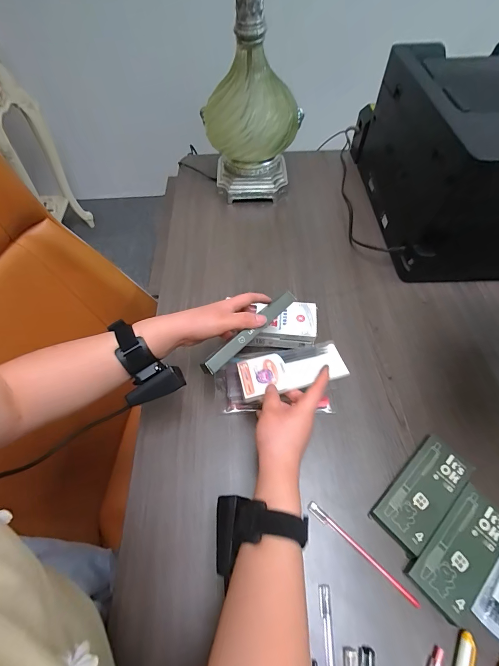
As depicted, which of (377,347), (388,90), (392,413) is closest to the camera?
(392,413)

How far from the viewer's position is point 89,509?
0.642 m

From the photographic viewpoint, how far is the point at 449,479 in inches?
16.67

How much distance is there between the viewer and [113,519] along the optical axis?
0.657 metres

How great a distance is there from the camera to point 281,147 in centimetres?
68.3

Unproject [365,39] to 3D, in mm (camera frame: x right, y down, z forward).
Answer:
(340, -860, 928)

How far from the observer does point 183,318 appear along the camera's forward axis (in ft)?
1.261

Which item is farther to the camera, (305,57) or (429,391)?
(305,57)

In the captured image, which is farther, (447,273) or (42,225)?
(447,273)

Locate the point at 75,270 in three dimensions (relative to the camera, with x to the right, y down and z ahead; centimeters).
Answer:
(-33.2, -11.9, 60.1)

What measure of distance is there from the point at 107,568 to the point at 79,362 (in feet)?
1.001

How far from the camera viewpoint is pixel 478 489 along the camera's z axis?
41.8cm

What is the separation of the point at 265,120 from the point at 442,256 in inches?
16.81

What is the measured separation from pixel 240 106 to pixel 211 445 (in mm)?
637

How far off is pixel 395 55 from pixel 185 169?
53.9cm

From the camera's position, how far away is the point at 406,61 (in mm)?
605

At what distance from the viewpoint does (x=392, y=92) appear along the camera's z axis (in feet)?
2.106

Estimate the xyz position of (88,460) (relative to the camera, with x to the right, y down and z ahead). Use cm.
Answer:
(-33.3, 26.5, 65.6)

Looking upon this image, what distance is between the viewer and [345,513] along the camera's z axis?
0.420m

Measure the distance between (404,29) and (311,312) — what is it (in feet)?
3.404

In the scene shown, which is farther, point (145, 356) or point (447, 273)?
point (447, 273)

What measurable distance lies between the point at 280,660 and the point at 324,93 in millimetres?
1364

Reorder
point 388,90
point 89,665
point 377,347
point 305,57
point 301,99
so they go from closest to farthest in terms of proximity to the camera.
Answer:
point 89,665 < point 377,347 < point 388,90 < point 305,57 < point 301,99
